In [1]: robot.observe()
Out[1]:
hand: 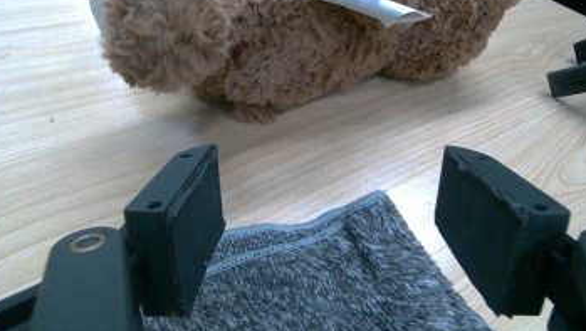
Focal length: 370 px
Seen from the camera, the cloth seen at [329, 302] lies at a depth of 6.6 inches.
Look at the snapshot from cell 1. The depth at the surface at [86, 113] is 10.0 inches.
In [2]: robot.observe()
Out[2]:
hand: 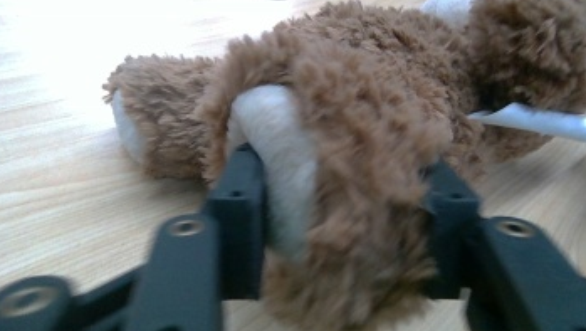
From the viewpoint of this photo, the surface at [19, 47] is 11.4 inches away.
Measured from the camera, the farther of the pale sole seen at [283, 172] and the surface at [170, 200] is the surface at [170, 200].
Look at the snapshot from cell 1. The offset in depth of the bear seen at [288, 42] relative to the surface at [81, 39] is -3.4 inches.
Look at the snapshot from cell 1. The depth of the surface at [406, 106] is 11.6 inches.
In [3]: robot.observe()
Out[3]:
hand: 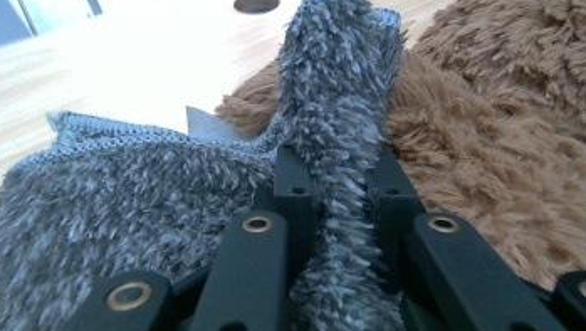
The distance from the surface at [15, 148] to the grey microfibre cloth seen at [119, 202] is 8.6 inches.
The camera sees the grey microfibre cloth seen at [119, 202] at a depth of 4.2 inches.
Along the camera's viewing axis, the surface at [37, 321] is 3.6 inches out.
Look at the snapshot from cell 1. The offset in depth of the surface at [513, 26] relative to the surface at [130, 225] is 14.0 inches.
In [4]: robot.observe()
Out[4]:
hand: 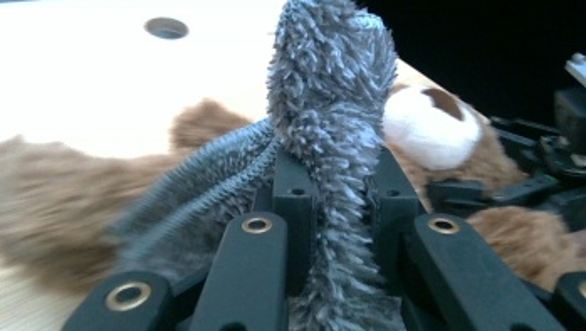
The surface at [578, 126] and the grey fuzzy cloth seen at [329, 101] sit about 7.1 inches from each other.
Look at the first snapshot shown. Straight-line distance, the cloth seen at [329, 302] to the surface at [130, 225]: 4.7 inches.
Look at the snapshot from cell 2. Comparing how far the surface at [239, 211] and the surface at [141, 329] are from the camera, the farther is the surface at [239, 211].
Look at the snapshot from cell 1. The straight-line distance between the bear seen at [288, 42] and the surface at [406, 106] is 4.7 inches.
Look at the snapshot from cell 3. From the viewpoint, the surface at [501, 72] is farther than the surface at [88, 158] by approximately 1.9 inches.
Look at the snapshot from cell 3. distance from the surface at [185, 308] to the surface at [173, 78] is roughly 10.9 inches
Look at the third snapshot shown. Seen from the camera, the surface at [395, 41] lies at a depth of 4.4 inches.
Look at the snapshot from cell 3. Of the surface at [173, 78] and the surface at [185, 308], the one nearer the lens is the surface at [185, 308].
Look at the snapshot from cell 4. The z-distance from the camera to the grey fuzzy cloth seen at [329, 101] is 4.0 inches.
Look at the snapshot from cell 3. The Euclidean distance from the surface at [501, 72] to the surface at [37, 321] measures 7.6 inches.
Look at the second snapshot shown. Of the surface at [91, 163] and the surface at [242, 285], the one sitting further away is the surface at [91, 163].
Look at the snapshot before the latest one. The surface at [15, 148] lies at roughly 10.5 inches from the camera.
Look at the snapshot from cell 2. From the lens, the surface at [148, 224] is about 8.1 inches away.
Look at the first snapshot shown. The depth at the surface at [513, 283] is 2.9 inches.
